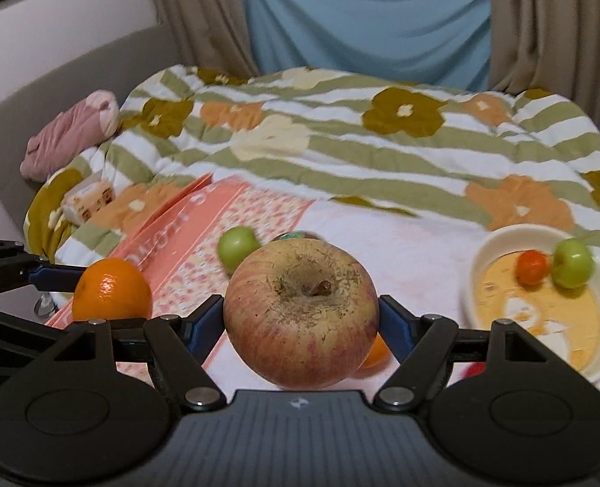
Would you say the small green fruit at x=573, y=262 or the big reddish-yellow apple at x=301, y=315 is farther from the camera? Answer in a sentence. Comparing how far the small green fruit at x=573, y=262 and the big reddish-yellow apple at x=301, y=315 are from the camera, the farther is the small green fruit.
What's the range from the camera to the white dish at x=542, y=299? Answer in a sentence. The white dish at x=542, y=299 sits 10.9 in from the camera.
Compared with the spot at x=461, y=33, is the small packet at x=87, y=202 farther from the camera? nope
